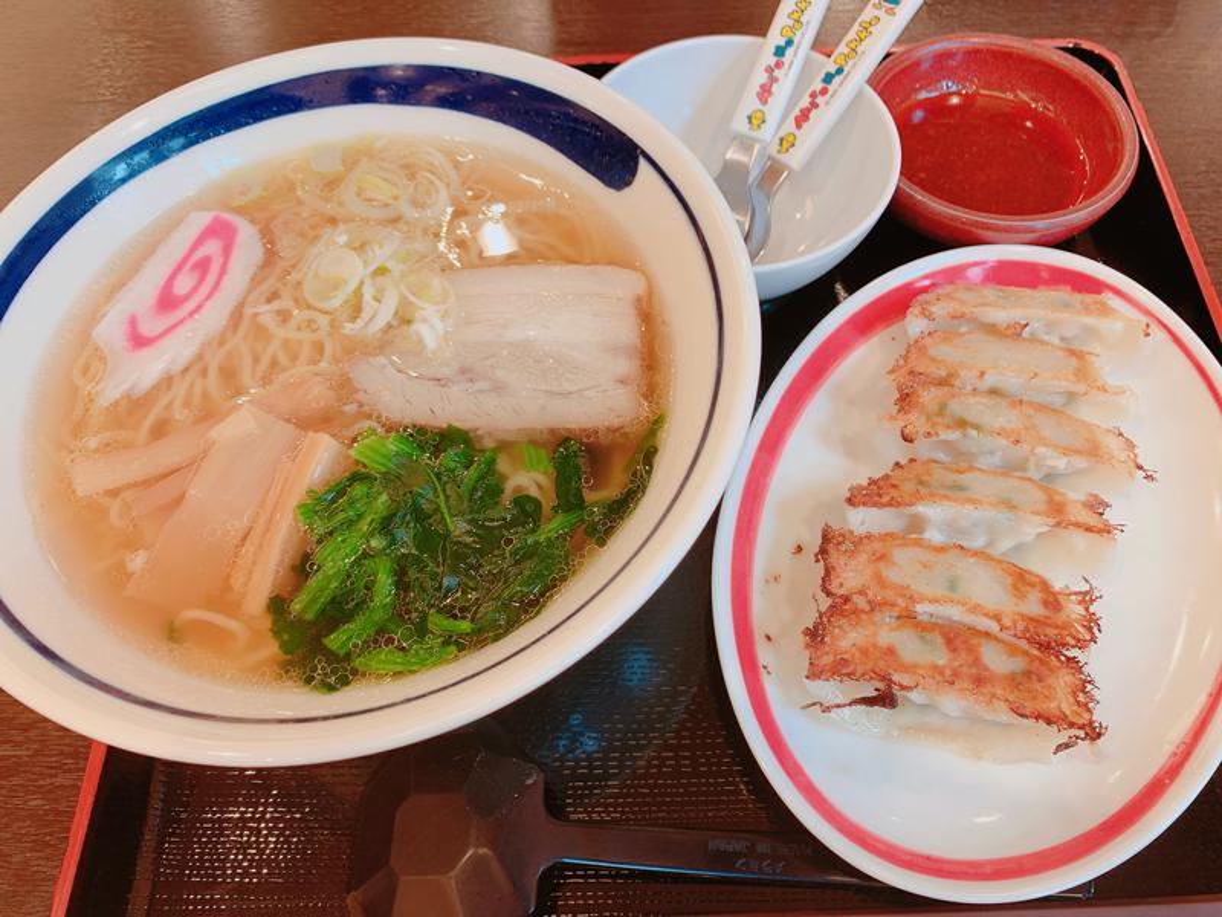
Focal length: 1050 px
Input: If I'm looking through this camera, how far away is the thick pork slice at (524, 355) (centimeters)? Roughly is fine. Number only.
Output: 30
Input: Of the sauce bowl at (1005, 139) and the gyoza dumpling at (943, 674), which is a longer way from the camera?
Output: sauce bowl
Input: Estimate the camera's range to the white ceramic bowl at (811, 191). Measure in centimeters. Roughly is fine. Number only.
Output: 37
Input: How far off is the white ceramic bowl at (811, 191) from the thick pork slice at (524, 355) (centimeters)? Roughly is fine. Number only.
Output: 13
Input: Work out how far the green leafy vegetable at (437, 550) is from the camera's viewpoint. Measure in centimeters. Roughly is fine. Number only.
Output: 27
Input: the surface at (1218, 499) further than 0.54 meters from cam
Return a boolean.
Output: false
